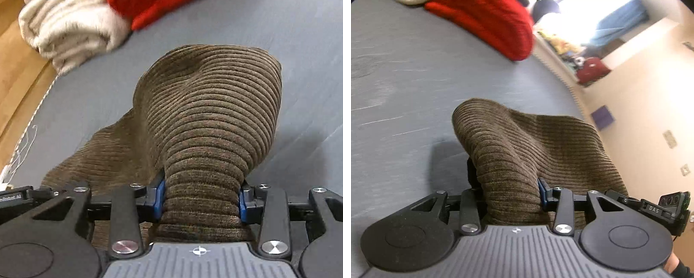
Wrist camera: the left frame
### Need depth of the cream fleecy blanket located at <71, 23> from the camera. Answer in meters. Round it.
~0.93 m

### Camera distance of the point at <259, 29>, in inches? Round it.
~18 in

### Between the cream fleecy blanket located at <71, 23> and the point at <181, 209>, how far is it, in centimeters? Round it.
~107 cm

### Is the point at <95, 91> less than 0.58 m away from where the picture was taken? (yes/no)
No

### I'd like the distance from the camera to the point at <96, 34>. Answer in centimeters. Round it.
~97 cm

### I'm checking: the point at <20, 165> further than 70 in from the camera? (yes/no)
No

